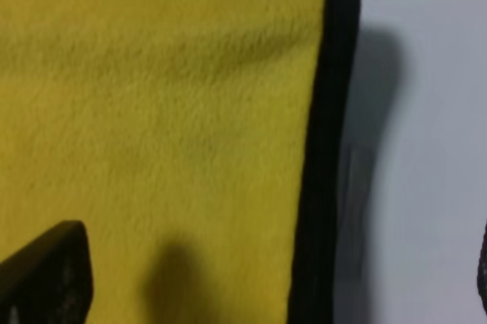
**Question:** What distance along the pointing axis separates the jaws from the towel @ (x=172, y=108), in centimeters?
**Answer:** roughly 3.9 cm

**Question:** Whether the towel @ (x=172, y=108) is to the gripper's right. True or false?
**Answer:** false

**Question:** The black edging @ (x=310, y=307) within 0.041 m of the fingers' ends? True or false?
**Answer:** true

